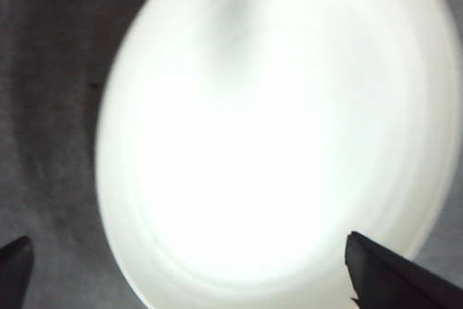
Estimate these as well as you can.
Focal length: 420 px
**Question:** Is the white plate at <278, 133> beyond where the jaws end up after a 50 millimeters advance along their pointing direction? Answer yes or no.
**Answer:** yes

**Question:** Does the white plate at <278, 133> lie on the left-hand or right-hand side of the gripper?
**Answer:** Looks like right.

